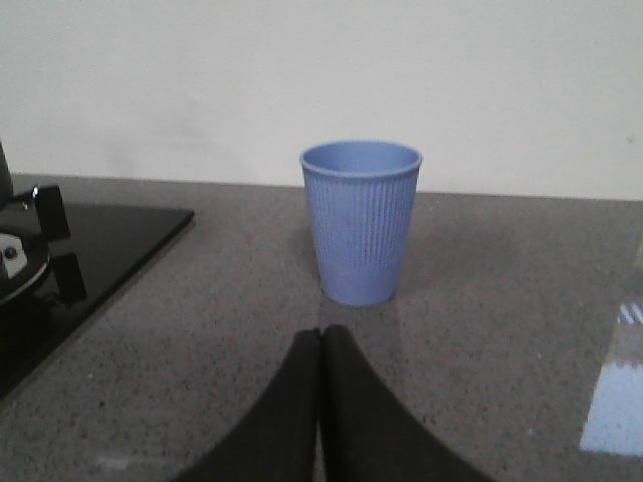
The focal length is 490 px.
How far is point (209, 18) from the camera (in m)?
0.54
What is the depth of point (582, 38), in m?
0.50
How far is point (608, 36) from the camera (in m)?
0.49
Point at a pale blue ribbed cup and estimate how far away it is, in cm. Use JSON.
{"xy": [360, 181], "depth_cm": 29.3}
